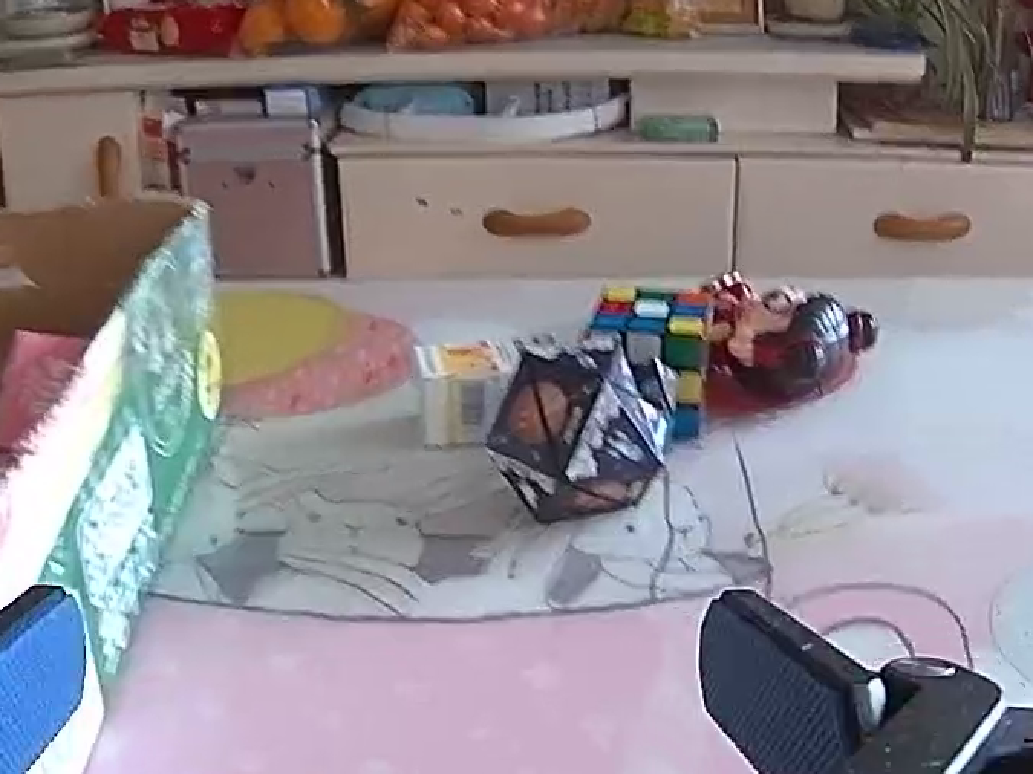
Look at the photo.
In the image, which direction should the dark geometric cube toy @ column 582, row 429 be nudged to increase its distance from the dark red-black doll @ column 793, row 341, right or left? left
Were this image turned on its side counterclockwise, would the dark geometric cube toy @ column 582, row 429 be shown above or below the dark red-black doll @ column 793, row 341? below
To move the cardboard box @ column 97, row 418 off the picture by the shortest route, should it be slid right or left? left
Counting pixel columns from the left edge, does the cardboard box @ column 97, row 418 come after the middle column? no
